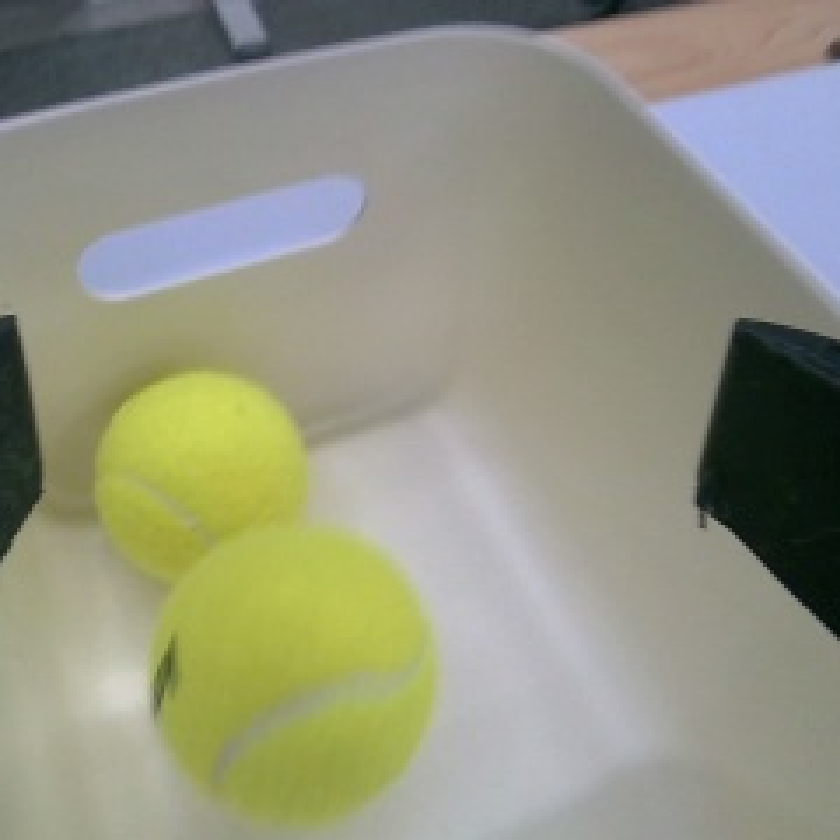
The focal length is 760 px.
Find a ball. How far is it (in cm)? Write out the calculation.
Location: (201, 449)
Opposite edges: (100, 513), (291, 417)
Apparent size = √((291 − 100)² + (513 − 417)²) = 214 px
Real size ≈ 6.7 cm
Distance from the camera = focal length × real size ÷ apparent size = 760 × 6.7 ÷ 214 = 23.8 cm
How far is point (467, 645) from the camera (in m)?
0.250
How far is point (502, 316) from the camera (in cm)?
25.3
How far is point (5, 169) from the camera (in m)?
0.169
